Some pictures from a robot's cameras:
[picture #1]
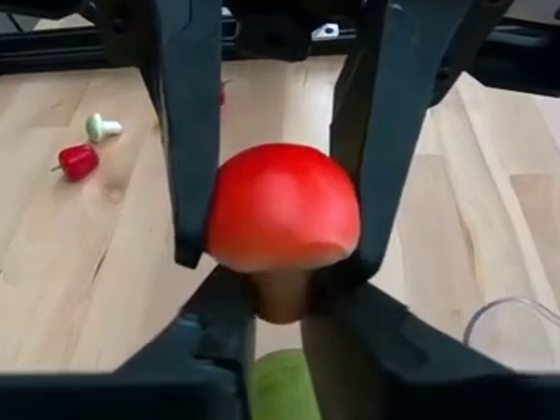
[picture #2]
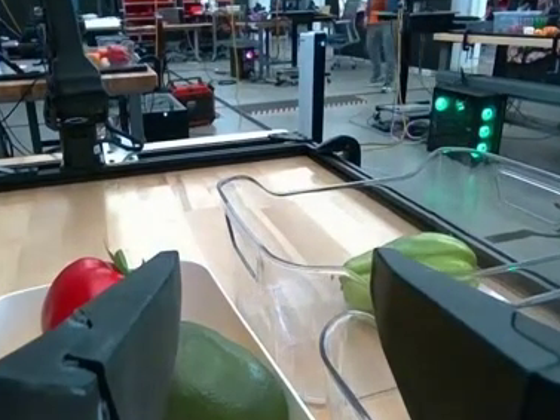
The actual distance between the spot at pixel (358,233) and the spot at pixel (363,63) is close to 170.0 inches.
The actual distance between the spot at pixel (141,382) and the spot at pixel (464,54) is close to 138.2 inches.
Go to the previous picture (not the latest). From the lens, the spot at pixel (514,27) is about 5.7 inches away.
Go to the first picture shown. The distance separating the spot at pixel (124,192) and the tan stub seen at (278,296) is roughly 15.3 inches.
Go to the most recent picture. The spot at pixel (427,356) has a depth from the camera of 3.4 inches.
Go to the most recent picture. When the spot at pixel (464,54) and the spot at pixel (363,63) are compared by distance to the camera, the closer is the spot at pixel (464,54).
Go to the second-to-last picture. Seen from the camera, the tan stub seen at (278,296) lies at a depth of 3.6 inches.
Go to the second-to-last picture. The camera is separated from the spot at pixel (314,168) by 3.4 inches.
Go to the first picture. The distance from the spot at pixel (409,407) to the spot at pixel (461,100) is 19.9 inches.
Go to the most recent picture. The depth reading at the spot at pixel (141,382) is 3.0 inches.
